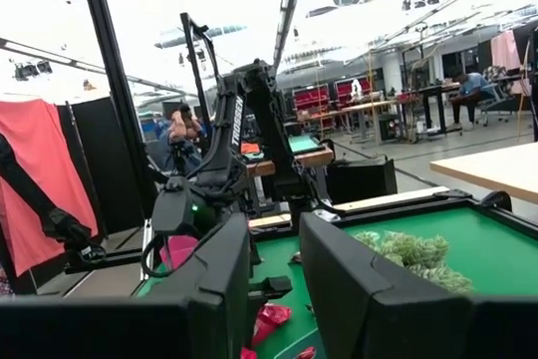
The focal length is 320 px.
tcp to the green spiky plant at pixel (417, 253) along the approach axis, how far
6.6 inches
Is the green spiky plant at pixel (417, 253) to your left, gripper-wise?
no
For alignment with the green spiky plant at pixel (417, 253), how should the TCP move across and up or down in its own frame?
right 6.3 inches, down 4.8 inches
